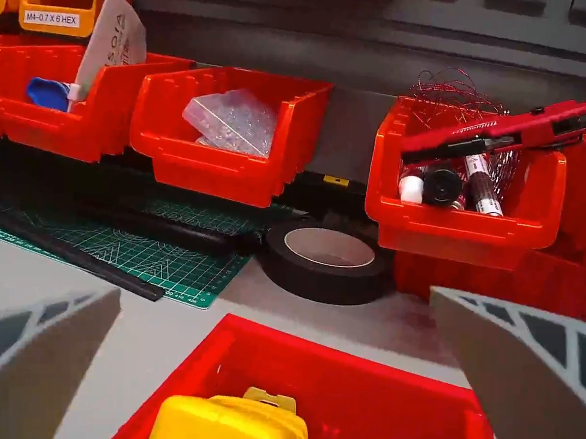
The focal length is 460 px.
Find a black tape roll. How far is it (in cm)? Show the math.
Location: (319, 263)
Endpoints: (264, 243), (390, 287)
Size in pixels = √((390 - 264)² + (287 - 243)²) = 133 px
Real size ≈ 10.8 cm
Distance = focal length · real size / size in pixels = 460 · 10.8 / 133 = 37.4 cm
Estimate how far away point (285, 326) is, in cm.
31.7
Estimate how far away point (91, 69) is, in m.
0.345
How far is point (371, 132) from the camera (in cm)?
40.9
